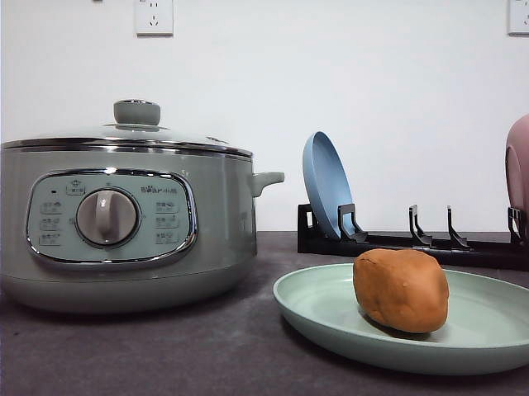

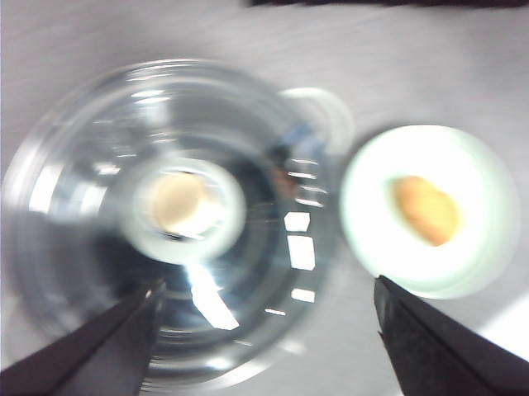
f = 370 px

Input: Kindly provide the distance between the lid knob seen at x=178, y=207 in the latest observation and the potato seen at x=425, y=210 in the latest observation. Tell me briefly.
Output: About 28.8 cm, straight-line.
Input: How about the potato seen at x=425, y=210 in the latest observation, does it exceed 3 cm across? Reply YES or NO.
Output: YES
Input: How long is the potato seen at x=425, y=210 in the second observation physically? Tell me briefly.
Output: Roughly 8.8 cm at its longest.
